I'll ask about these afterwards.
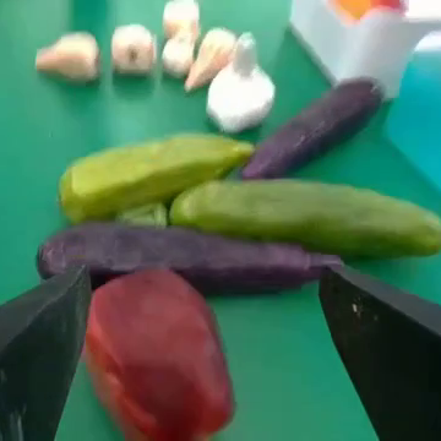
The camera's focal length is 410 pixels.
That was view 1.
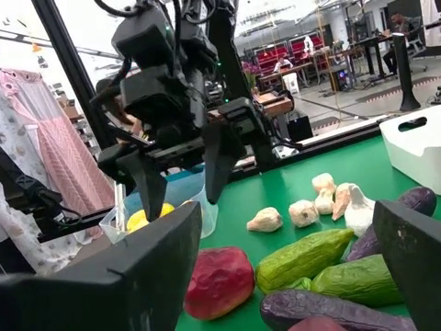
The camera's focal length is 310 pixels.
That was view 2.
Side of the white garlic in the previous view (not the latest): left.
